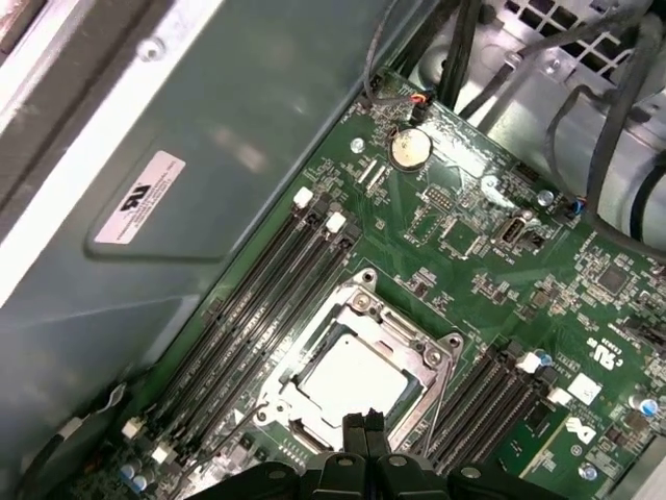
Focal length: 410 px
The grey case wall at (187, 208) and the cpu cover at (425, 368) sit about 13.7 cm from each other.
Pixel (489, 155) and pixel (440, 394) sit about 12.6 cm from each other.
Pixel (558, 277) and pixel (141, 22) sit about 21.0 cm from each other.
